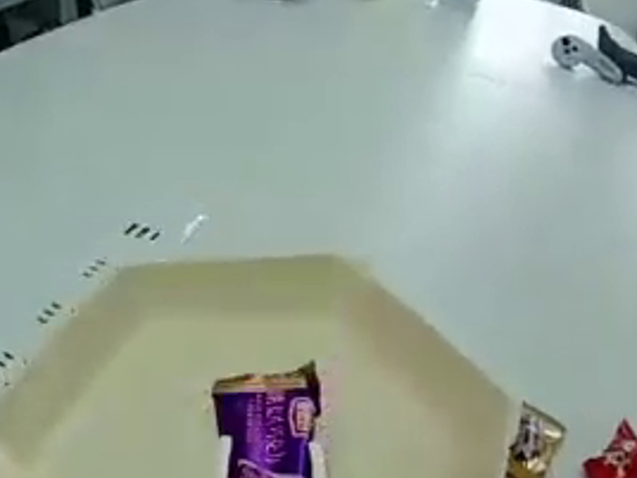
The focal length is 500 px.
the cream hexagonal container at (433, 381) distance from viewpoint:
21 centimetres
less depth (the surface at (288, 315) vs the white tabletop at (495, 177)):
The surface at (288, 315)
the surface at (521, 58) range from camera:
73 centimetres
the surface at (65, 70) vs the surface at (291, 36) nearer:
The surface at (65, 70)
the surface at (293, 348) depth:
23 centimetres
